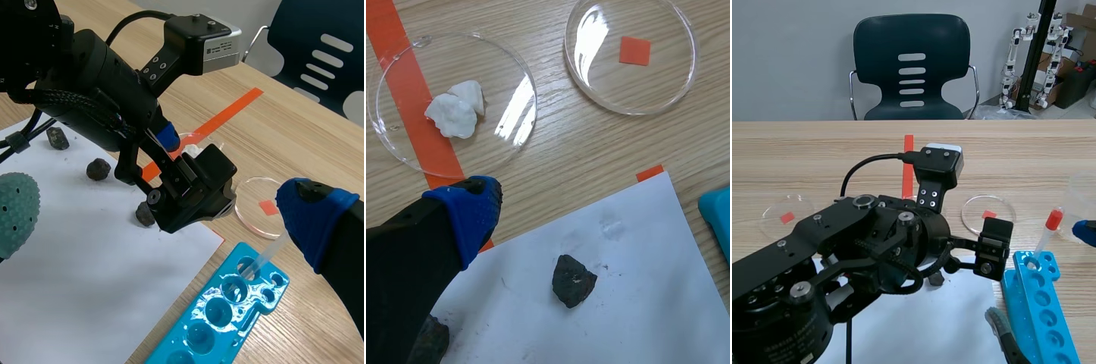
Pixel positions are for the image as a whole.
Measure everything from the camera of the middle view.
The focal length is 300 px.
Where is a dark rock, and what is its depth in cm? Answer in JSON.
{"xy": [572, 280], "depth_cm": 16.4}
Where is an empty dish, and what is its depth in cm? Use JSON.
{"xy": [677, 76], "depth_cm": 21.5}
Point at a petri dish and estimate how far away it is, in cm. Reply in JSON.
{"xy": [388, 114], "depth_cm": 17.6}
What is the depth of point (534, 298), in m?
0.17
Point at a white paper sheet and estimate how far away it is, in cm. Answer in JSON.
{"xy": [646, 319], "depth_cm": 18.5}
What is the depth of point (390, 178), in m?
0.17
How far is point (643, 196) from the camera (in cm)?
19.7
